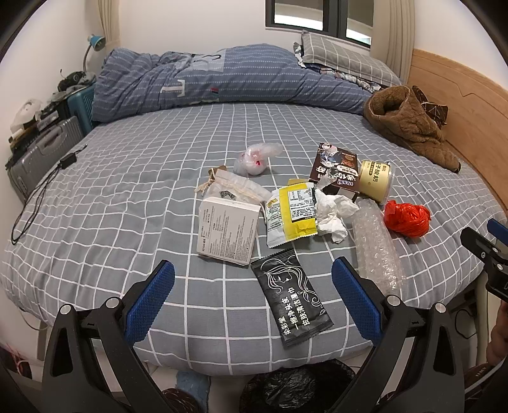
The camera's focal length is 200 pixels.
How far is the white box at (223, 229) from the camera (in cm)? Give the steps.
Real span ≈ 7.0 cm
Opposite edges: (199, 225), (255, 235)
Span in pixels = sqrt((255 - 199)^2 + (235 - 225)^2) = 57 px
Distance from the camera = focal length * real span / span in pixels = 200 * 7.0 / 57 = 24.6 cm
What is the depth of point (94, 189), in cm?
35.6
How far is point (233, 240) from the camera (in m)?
0.233
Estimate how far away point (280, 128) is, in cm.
60.7
